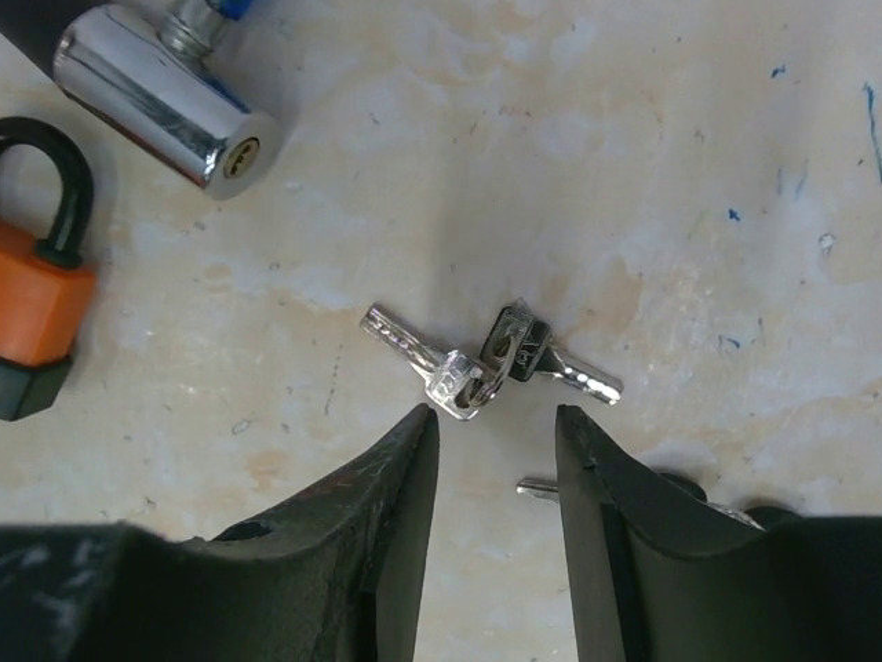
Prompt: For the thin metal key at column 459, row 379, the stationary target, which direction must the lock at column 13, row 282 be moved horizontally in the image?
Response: Right.

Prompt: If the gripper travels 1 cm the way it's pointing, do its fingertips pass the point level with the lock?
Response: Nope.

